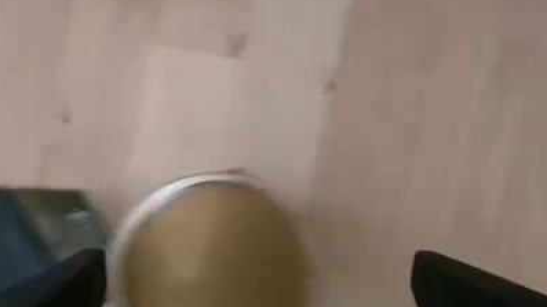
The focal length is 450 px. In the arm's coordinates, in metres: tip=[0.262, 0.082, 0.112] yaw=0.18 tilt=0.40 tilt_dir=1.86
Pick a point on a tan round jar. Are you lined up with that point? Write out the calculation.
Tan round jar: at (215, 277)
Going straight down, the gripper lands at: (259, 270)
Gap right in the image ~ -0.012 m
Gap up in the image ~ -0.002 m
Image right, in the arm's axes = (cos(yaw), sin(yaw)) = (cos(0.18), sin(0.18)) = (0.984, 0.179)
Image up, in the arm's axes = (-sin(yaw), cos(yaw)) = (-0.179, 0.984)
Move = gap right * image right + gap up * image up = -0.012 * (0.984, 0.179) + (-0.002) * (-0.179, 0.984) = (-0.011, -0.004) m
New position = tip + move = (0.262, 0.082) + (-0.011, -0.004) = (0.251, 0.078) m
Distance to move = sqrt((-0.011)**2 + (-0.004)**2) = 0.012 m
Lined up (within 0.02 m)? 0.012 < 0.02, so yes
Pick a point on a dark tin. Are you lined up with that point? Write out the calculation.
Dark tin: at (18, 227)
Going straight down, the gripper lands at: (259, 270)
Gap right in the image ~ -0.080 m
Gap up in the image ~ 0.012 m
Image right, in the arm's axes = (cos(yaw), sin(yaw)) = (cos(0.18), sin(0.18)) = (0.984, 0.179)
Image up, in the arm's axes = (-sin(yaw), cos(yaw)) = (-0.179, 0.984)
Move = gap right * image right + gap up * image up = -0.080 * (0.984, 0.179) + 0.012 * (-0.179, 0.984) = (-0.081, -0.003) m
New position = tip + move = (0.262, 0.082) + (-0.081, -0.003) = (0.181, 0.079) m
Distance to move = sqrt((-0.081)**2 + (-0.003)**2) = 0.081 m
Lined up (within 0.02 m)? 0.081 >= 0.02, so no
